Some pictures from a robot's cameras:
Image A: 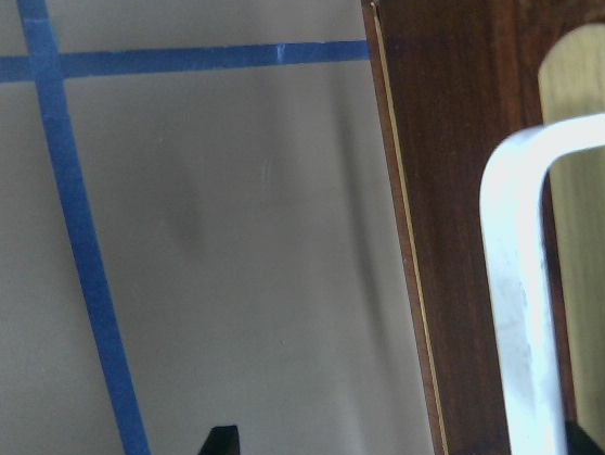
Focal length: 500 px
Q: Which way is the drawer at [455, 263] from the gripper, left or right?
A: right
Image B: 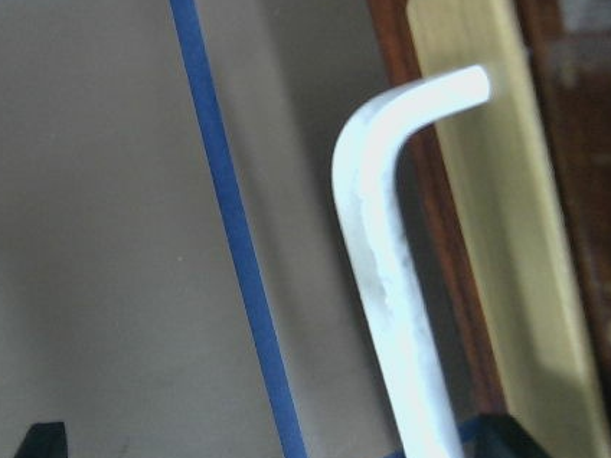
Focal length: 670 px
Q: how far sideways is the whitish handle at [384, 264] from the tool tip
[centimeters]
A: right: 2.0
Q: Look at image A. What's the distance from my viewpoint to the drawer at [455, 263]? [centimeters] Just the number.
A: 23.6
